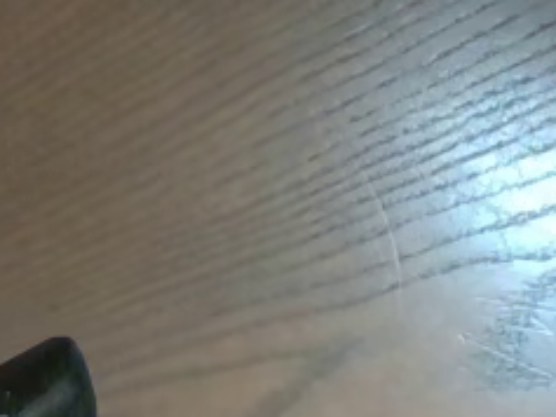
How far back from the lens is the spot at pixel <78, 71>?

23.9cm

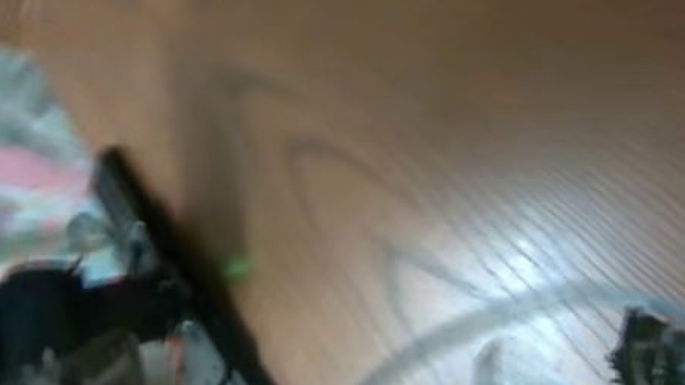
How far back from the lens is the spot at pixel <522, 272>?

25.4cm

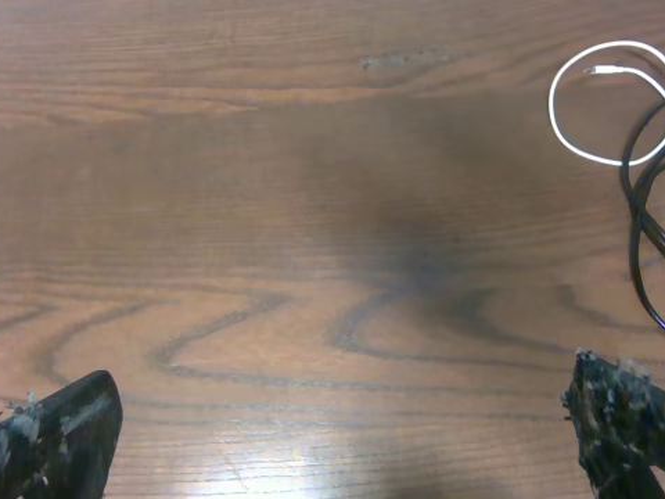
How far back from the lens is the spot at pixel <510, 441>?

31.0cm

